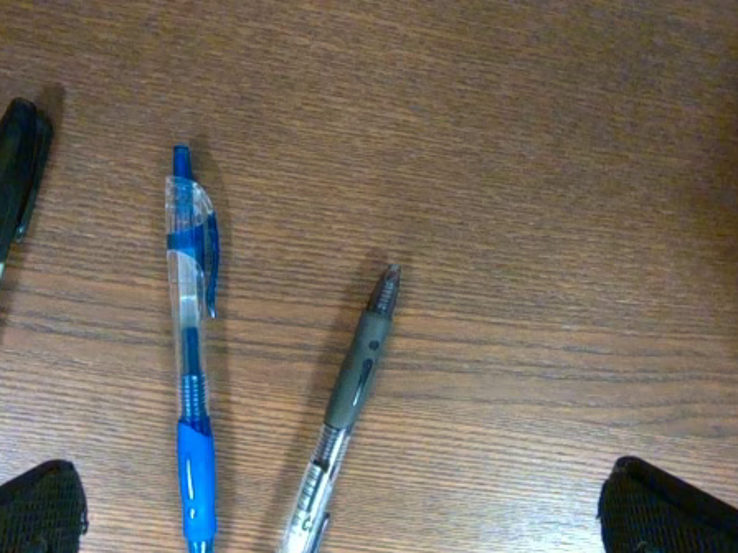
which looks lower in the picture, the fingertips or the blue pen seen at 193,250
the fingertips
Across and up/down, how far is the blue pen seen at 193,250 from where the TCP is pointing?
left: 4.9 cm, then up: 1.2 cm
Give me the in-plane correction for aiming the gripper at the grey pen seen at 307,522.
left: 1.4 cm, then down: 7.4 cm
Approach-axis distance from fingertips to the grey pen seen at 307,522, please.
5.7 cm
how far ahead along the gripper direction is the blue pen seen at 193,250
8.8 cm
